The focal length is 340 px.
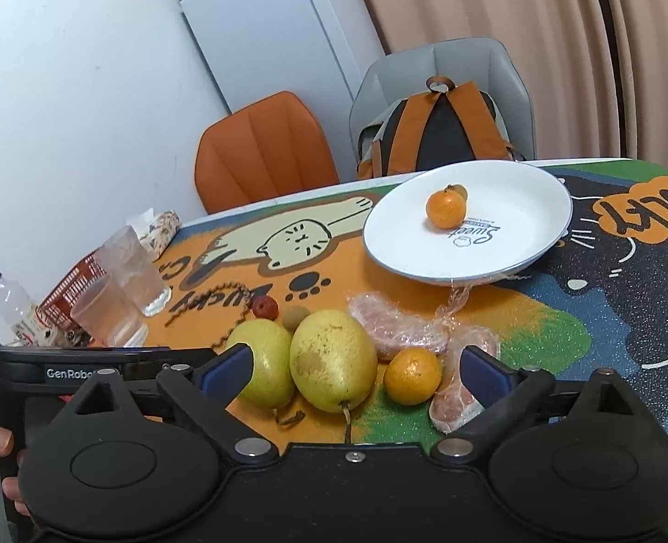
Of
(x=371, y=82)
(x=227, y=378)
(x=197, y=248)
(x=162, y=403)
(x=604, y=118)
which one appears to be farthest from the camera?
(x=604, y=118)

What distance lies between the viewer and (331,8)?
32.74 inches

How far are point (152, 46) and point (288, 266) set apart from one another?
1.078 metres

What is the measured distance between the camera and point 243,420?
264 millimetres

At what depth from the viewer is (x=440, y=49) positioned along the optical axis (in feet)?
2.342

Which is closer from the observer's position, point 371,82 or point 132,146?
point 371,82

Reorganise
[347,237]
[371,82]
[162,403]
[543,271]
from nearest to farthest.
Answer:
[162,403]
[543,271]
[347,237]
[371,82]

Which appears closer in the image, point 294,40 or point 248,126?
point 294,40

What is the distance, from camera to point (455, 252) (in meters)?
0.314

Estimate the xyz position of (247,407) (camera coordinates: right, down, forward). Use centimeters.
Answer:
(-7.6, 11.6, 27.3)

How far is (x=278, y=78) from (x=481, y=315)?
1101mm

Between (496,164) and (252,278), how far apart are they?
33.1cm

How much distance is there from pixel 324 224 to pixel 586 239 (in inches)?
13.09

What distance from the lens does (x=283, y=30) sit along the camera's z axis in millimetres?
920

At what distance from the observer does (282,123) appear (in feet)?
3.461

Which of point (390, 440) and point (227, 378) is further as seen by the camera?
point (390, 440)

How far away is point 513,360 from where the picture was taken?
21.1cm

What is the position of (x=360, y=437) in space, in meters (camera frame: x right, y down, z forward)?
(0.017, 0.114, 0.216)

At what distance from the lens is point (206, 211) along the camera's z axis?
1151 mm

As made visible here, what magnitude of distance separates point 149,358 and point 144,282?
1.118ft

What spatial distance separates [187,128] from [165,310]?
856 mm

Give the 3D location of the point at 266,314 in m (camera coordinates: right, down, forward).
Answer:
(-0.068, 0.043, 0.343)

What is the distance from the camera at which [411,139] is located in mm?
690
